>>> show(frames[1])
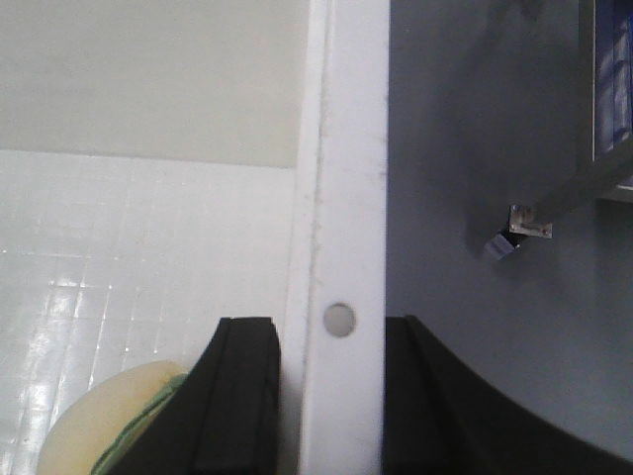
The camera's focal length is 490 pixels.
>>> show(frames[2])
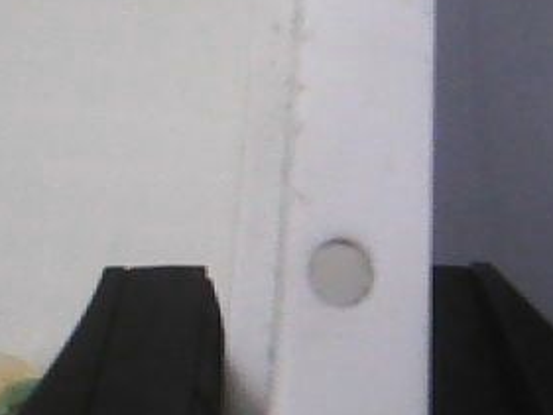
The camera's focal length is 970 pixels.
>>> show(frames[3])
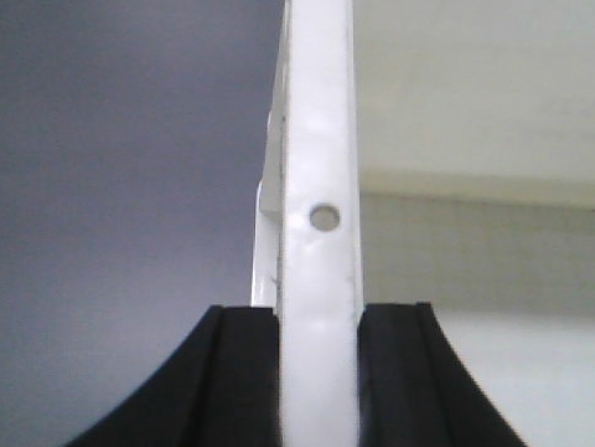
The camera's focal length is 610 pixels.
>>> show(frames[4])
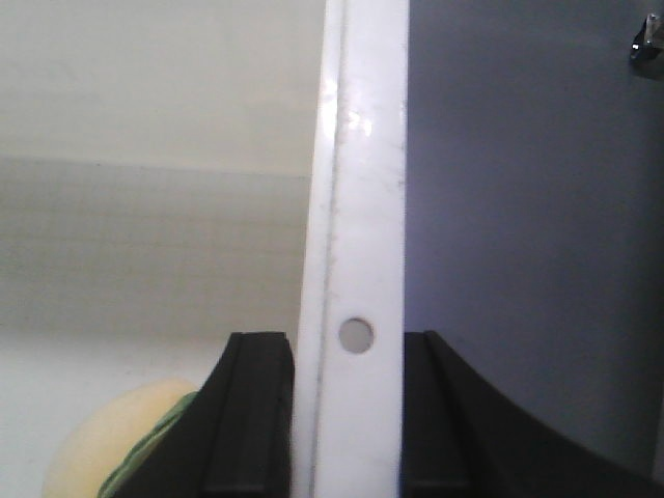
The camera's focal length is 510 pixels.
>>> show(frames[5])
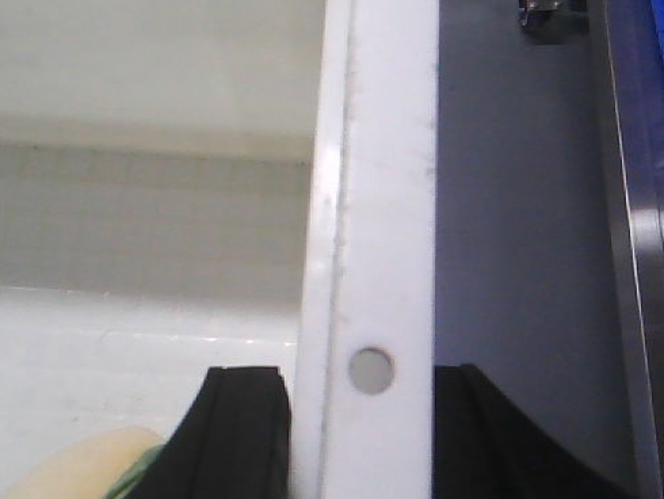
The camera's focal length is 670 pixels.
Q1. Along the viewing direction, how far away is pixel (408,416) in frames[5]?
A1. 88 millimetres.

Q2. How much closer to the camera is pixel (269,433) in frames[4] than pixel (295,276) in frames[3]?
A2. 21 millimetres.

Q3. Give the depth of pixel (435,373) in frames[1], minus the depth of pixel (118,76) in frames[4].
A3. -213 millimetres.

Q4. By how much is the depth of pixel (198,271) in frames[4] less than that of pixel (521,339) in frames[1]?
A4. 467 millimetres.

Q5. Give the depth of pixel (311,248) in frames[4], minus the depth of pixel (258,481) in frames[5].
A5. 26 millimetres.

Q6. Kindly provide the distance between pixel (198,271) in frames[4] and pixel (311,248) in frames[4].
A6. 544 millimetres.

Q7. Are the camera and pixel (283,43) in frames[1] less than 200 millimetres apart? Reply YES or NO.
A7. NO.

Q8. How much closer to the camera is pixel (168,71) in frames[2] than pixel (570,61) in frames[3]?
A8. 165 millimetres.

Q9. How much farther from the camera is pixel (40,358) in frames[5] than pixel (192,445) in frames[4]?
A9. 242 millimetres.

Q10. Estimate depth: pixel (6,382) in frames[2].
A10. 319 millimetres.

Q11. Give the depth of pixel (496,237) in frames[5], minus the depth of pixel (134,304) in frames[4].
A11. 563 millimetres.

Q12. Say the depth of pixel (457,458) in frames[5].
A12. 86 millimetres.

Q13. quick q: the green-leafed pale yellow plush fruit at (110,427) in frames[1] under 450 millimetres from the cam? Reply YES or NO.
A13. YES.

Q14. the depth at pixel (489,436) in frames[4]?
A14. 73 millimetres.

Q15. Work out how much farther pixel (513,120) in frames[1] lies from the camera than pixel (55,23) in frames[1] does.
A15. 1067 millimetres.

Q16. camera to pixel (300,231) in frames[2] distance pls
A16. 85 millimetres.

